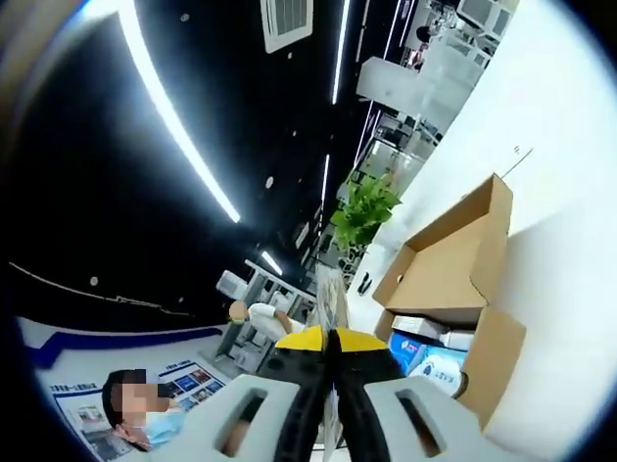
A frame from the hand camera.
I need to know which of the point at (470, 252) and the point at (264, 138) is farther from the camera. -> the point at (264, 138)
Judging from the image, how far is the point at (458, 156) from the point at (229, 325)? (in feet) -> 8.7 feet
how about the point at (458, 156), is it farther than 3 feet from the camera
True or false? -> false
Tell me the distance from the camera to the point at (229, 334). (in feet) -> 7.5 feet
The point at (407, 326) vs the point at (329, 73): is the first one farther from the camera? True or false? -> false
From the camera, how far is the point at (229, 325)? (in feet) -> 7.3 feet
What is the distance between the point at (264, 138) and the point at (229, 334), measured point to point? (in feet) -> 9.1 feet
